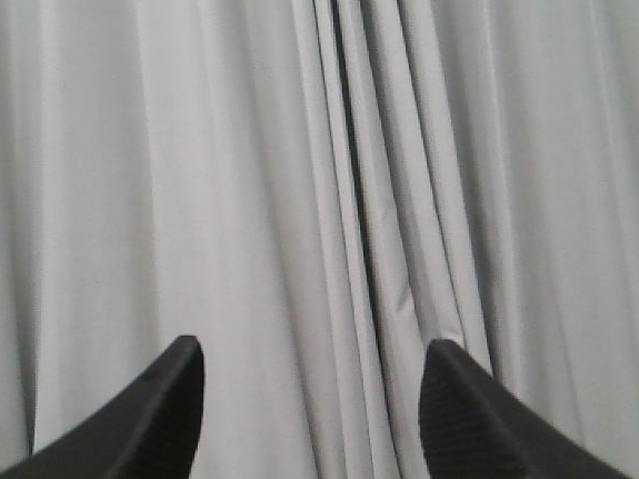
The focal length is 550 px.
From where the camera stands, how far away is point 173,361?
98 millimetres

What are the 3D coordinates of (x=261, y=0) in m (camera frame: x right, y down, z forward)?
(-0.075, -0.311, 0.705)

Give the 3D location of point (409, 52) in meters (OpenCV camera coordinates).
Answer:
(0.119, -0.248, 0.721)

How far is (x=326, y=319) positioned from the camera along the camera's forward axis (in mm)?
702

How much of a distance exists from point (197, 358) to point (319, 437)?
0.659 m

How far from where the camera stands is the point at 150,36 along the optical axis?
708 mm

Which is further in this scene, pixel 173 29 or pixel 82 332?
pixel 173 29

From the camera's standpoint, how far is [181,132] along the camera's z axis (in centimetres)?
70.4

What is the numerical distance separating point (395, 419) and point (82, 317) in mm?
403

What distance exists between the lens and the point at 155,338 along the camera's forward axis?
715 millimetres

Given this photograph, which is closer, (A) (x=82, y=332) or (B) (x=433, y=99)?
(A) (x=82, y=332)

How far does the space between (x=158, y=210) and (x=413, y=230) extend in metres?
0.334

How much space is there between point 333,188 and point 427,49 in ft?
0.725

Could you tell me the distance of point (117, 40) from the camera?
70.8 centimetres

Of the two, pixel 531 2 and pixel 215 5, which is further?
pixel 531 2

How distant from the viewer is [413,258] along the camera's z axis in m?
0.715

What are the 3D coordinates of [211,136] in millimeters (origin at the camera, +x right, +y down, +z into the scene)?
(-136, -131, 688)

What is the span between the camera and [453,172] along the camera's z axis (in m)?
0.698

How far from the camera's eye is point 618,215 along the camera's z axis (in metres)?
0.737

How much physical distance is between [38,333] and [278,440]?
319 millimetres

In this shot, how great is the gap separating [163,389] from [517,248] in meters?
0.683
